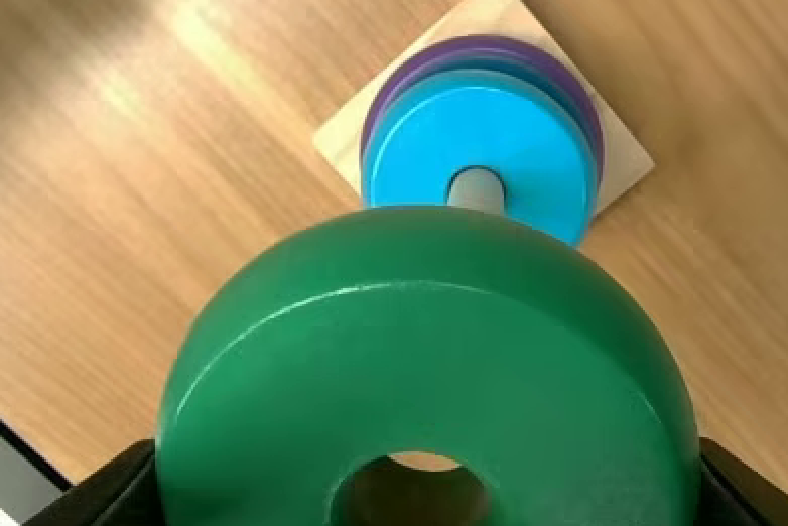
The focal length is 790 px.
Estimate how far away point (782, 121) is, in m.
0.273
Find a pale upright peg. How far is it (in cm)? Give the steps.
Position in the image: (476, 190)
Edges: (449, 184), (505, 194)
Apparent size = sqrt((505 - 449)^2 + (194 - 184)^2) = 57 px
Real size: about 1.4 cm
Depth = focal length * real size / apparent size = 790 * 1.4 / 57 = 19.4 cm
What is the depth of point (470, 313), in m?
0.073
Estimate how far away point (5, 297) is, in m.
0.312
